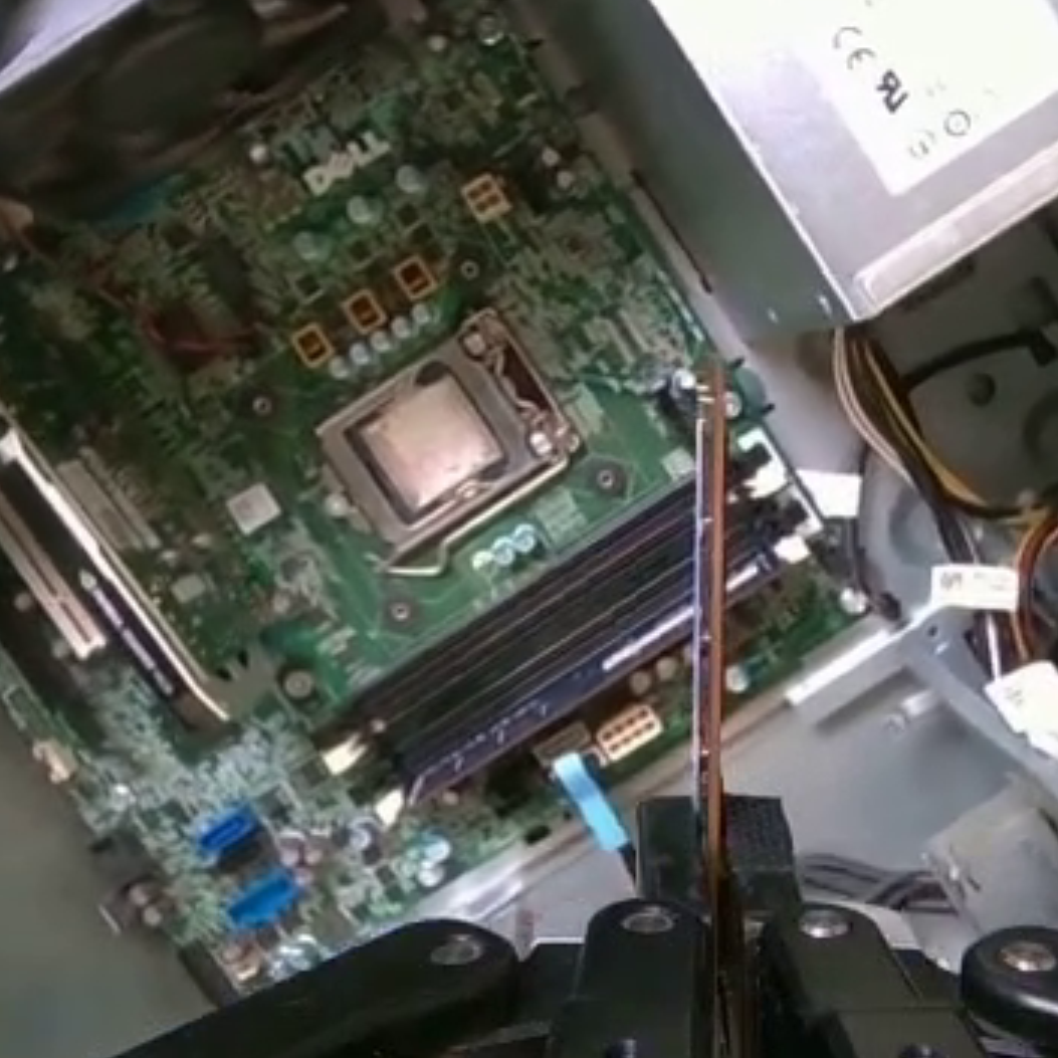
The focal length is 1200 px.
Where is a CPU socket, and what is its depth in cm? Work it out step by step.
Pixel: (468, 432)
Opposite edges: (354, 502), (537, 380)
Size in the image = √((537 - 354)² + (502 - 380)²) = 220 px
Physical size ≈ 6.6 cm
Depth = focal length × physical size / size in the image = 1200 × 6.6 / 220 = 36.0 cm
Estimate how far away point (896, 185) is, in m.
0.218
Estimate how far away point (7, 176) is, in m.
0.251
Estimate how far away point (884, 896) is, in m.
0.370
